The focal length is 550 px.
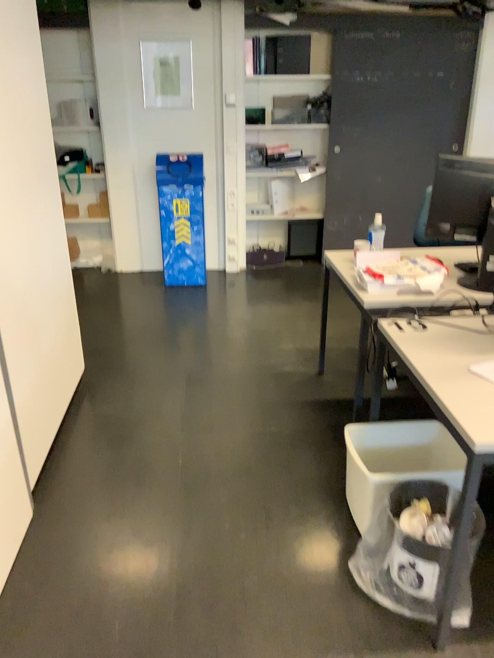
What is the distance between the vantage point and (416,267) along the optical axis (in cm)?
261

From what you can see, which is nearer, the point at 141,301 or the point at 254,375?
the point at 254,375

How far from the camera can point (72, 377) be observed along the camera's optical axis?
284 cm

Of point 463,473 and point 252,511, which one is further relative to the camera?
point 252,511

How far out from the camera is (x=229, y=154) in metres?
4.83

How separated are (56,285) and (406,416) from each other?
6.24ft

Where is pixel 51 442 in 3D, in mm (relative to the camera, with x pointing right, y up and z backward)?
(-910, -563, -2562)

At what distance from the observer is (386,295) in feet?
7.52

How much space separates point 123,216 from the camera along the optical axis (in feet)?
16.3

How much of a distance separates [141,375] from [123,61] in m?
2.77

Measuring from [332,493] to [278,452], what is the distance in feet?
1.15

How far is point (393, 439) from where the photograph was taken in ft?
7.11

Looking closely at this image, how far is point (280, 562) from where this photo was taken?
192 centimetres

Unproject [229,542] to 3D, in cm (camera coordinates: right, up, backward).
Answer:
(-6, -81, -201)

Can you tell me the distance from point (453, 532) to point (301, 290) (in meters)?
3.21

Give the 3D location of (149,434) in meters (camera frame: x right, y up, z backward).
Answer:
(-0.47, -0.55, -2.66)

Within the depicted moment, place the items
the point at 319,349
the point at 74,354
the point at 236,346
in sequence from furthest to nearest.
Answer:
the point at 236,346, the point at 319,349, the point at 74,354

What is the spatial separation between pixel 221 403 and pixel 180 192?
2.16 metres

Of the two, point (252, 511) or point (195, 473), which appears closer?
point (252, 511)

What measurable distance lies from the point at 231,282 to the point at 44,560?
3.21 metres

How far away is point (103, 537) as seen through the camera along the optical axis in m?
2.04

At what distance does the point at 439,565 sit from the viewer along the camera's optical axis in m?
1.61

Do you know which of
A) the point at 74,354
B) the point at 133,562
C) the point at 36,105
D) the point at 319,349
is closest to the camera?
the point at 133,562
